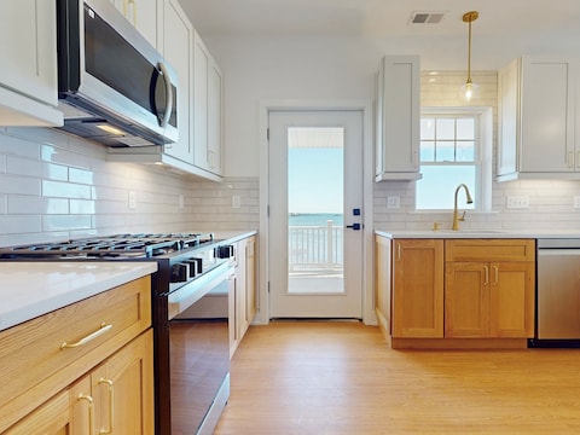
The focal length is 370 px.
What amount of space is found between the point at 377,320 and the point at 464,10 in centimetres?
261

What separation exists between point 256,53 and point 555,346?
11.1ft

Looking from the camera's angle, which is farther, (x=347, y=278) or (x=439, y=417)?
(x=347, y=278)

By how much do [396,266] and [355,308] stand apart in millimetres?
900

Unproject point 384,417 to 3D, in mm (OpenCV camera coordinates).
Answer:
(473, 993, 1830)

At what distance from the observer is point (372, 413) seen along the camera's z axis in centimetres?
186

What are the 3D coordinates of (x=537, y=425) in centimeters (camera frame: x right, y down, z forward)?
(118, 99, 172)

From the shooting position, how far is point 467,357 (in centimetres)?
255

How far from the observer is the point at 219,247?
192 centimetres

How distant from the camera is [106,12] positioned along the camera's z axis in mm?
1323

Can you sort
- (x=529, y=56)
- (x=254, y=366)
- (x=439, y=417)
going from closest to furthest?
(x=439, y=417)
(x=254, y=366)
(x=529, y=56)

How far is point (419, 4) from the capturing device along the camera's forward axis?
9.07ft

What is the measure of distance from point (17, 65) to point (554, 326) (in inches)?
129

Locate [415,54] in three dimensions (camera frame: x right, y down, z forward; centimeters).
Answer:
(108, -140, 317)

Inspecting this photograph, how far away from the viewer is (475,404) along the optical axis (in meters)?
1.92

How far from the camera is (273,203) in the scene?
3.40 metres

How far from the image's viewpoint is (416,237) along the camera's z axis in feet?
8.60

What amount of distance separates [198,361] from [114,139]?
45.1 inches

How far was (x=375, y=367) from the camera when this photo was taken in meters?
2.38

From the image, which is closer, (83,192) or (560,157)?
(83,192)

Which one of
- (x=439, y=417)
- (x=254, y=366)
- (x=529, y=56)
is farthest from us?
(x=529, y=56)

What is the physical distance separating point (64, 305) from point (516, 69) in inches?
134
